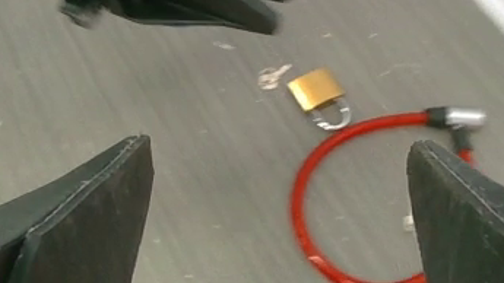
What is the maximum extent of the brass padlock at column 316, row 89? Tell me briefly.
Probably 7.1 cm.
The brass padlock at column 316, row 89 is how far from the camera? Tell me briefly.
Roughly 62.3 cm from the viewpoint.
